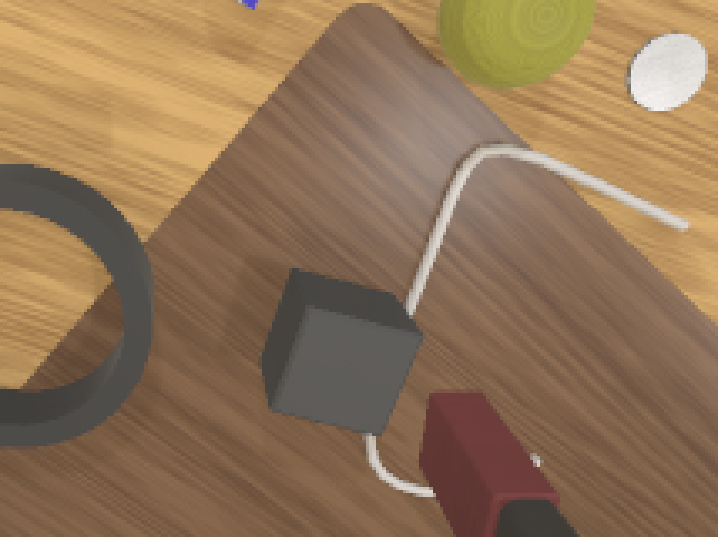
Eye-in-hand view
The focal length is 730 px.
Checking: how far is the coin at column 665, row 72 from the ball at column 518, row 11?
1. 7.6 cm
2. 15.1 cm
Answer: 1
Depth order question: does the coin at column 665, row 72 come after the ball at column 518, row 11 going away from the camera?
1. No
2. Yes
Answer: 2
Report the depth value at the spot at pixel column 598, row 488.
1. 19.5 cm
2. 7.7 cm
3. 12.3 cm
4. 31.2 cm
Answer: 4
